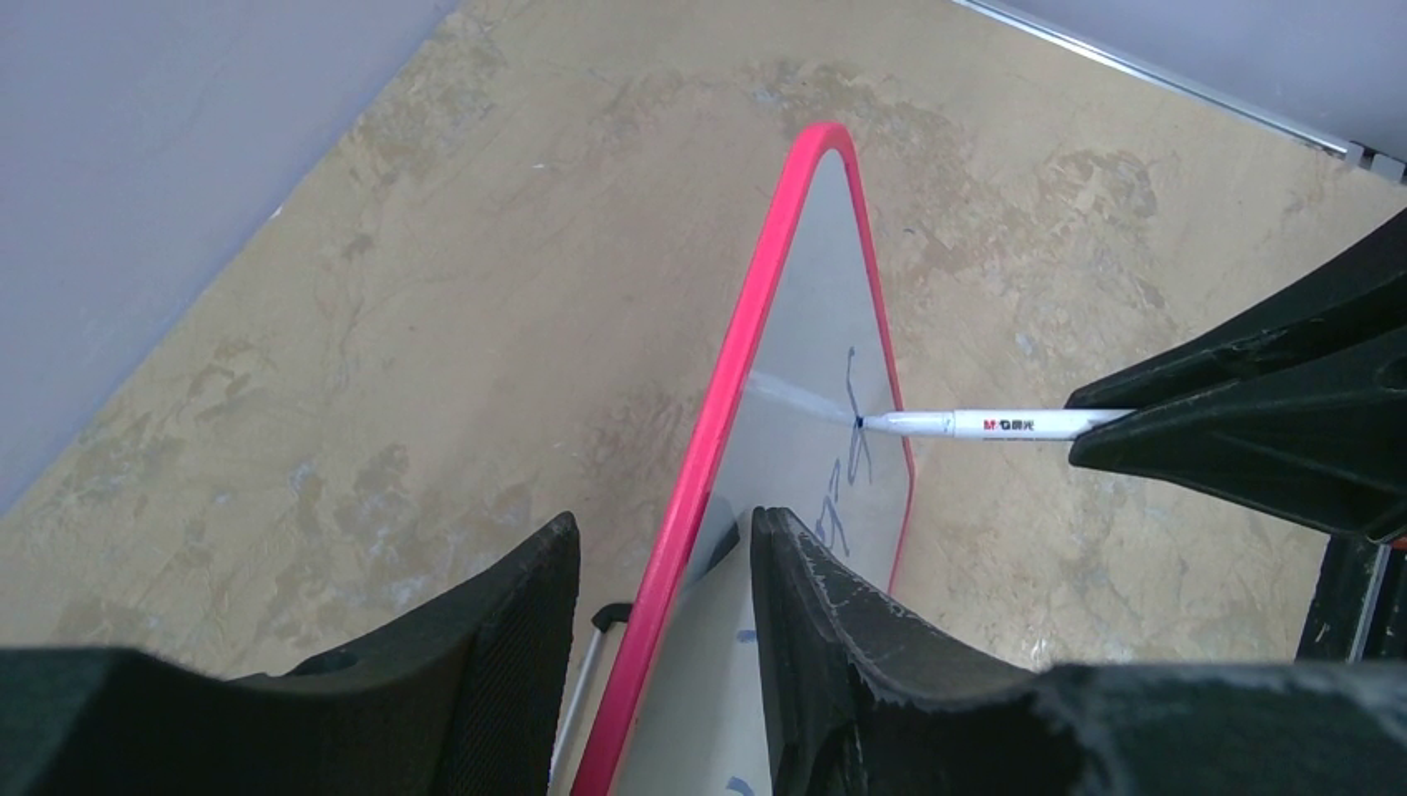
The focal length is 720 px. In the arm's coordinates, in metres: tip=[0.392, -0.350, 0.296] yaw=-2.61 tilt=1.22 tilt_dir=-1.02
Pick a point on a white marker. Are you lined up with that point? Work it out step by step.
White marker: pixel (964, 423)
Spot straight below the gripper: (676, 521)
Error right in the image ≈ 0.085 m
Error up in the image ≈ 0.045 m
Image right, in the arm's axes = (cos(yaw), sin(yaw)) = (cos(-2.61), sin(-2.61)) = (-0.862, -0.507)
Image up, in the arm's axes = (-sin(yaw), cos(yaw)) = (0.507, -0.862)
Move = error right × image right + error up × image up = 0.085 × (-0.862, -0.507) + 0.045 × (0.507, -0.862) = (-0.050, -0.082) m
New position = tip + move = (0.392, -0.350) + (-0.050, -0.082) = (0.342, -0.432) m
Distance to move = √((-0.050)² + (-0.082)²) = 0.096 m
Lined up (within 0.02 m)? 0.096 ≥ 0.02, so no
